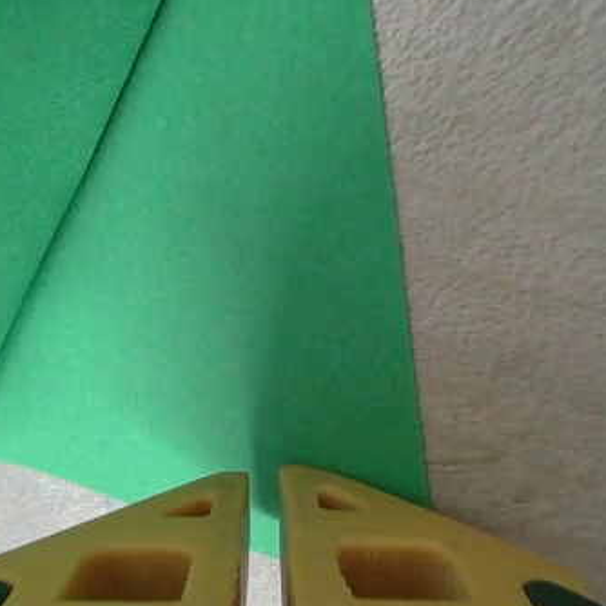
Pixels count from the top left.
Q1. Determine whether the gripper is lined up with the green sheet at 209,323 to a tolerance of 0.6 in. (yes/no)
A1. no

